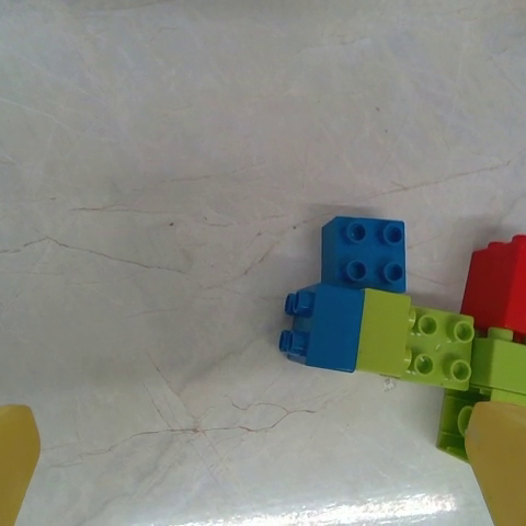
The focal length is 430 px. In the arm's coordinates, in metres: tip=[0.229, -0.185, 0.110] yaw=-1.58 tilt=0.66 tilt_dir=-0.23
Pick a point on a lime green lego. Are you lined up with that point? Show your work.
Lime green lego: at (503, 364)
Where the gripper would land if it went straight down: (212, 387)
Error right in the picture ~ 0.114 m
Error up in the picture ~ 0.009 m
Picture right, in the arm's axes = (cos(yaw), sin(yaw)) = (cos(-1.58), sin(-1.58)) = (-0.009, -1.000)
Picture up, in the arm's axes = (-sin(yaw), cos(yaw)) = (1.000, -0.009)
Move = error right * picture right + error up * picture up = 0.114 * (-0.009, -1.000) + 0.009 * (1.000, -0.009) = (0.008, -0.114) m
Target = tip + move = (0.229, -0.185) + (0.008, -0.114) = (0.237, -0.299) m
Distance to move = sqrt(0.008**2 + (-0.114)**2) = 0.114 m
Lined up (within 0.02 m)? 0.114 >= 0.02, so no
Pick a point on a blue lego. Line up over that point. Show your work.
Blue lego: at (362, 247)
Where the gripper would land if it went straight down: (212, 387)
Error right in the picture ~ 0.060 m
Error up in the picture ~ 0.058 m
Picture right, in the arm's axes = (cos(yaw), sin(yaw)) = (cos(-1.58), sin(-1.58)) = (-0.009, -1.000)
Picture up, in the arm's axes = (-sin(yaw), cos(yaw)) = (1.000, -0.009)
Move = error right * picture right + error up * picture up = 0.060 * (-0.009, -1.000) + 0.058 * (1.000, -0.009) = (0.057, -0.061) m
Target = tip + move = (0.229, -0.185) + (0.057, -0.061) = (0.286, -0.246) m
Distance to move = sqrt(0.057**2 + (-0.061)**2) = 0.083 m
Lined up to begin with (within 0.02 m)? 0.083 >= 0.02, so no
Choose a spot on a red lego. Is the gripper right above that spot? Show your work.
Red lego: at (523, 284)
Where the gripper would land if it went straight down: (212, 387)
Error right in the picture ~ 0.126 m
Error up in the picture ~ 0.042 m
Picture right, in the arm's axes = (cos(yaw), sin(yaw)) = (cos(-1.58), sin(-1.58)) = (-0.009, -1.000)
Picture up, in the arm's axes = (-sin(yaw), cos(yaw)) = (1.000, -0.009)
Move = error right * picture right + error up * picture up = 0.126 * (-0.009, -1.000) + 0.042 * (1.000, -0.009) = (0.041, -0.126) m
Target = tip + move = (0.229, -0.185) + (0.041, -0.126) = (0.270, -0.311) m
Distance to move = sqrt(0.041**2 + (-0.126)**2) = 0.133 m
Lined up (within 0.02 m)? 0.133 >= 0.02, so no
